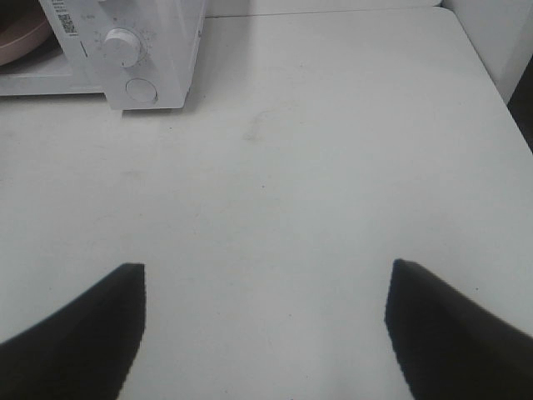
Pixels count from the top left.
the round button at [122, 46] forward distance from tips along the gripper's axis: 35.5 centimeters
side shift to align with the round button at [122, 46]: left 14.1 centimeters
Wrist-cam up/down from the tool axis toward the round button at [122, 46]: up
